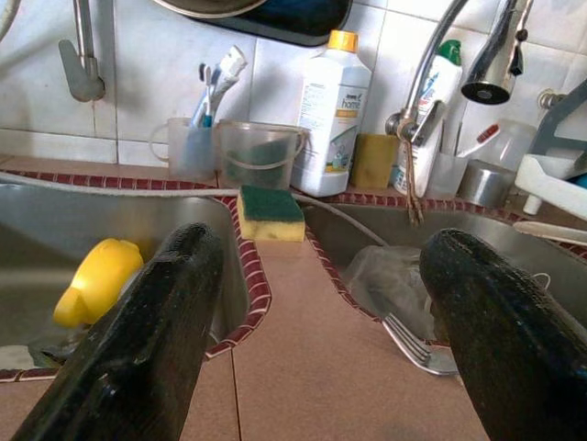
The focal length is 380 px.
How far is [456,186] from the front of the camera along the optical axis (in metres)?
0.634

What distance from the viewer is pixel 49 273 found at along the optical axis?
1.586 feet

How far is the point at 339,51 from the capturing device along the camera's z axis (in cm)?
48.0

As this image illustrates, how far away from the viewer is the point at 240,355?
0.235 m

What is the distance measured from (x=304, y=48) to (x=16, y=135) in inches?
16.25

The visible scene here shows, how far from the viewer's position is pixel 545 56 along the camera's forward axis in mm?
637

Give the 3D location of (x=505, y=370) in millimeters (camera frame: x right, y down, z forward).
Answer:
(38, 28, 67)

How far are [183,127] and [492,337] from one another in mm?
474

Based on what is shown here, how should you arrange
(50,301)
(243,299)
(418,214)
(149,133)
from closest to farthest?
(243,299) < (50,301) < (149,133) < (418,214)

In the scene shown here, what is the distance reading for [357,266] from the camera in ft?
1.582

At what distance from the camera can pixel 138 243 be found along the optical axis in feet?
1.646

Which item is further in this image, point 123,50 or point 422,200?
point 422,200

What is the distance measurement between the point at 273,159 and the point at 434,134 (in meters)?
0.265

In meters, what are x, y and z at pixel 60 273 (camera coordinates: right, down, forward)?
(-0.317, 0.073, 0.488)

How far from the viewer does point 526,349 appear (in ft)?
0.202

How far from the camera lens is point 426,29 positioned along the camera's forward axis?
1.852 feet

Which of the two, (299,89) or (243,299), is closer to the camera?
(243,299)

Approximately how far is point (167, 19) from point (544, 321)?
544 millimetres

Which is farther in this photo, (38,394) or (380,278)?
(380,278)

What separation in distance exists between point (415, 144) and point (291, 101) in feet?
0.653

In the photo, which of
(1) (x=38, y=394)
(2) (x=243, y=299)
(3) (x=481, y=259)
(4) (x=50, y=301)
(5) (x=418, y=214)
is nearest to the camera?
(3) (x=481, y=259)

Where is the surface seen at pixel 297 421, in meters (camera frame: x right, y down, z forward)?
(-0.001, 0.109, 0.198)

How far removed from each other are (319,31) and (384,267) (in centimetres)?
33.7
